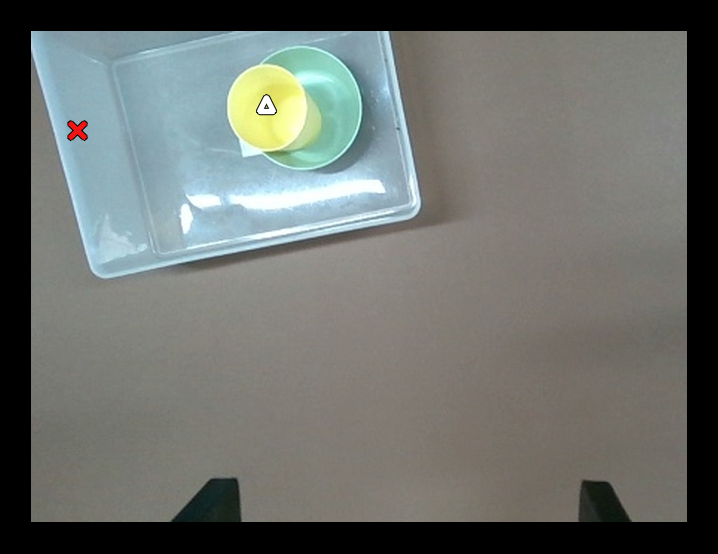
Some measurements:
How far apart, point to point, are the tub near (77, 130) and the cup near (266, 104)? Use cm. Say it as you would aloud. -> Eighteen centimetres
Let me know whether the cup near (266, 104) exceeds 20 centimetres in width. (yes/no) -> No
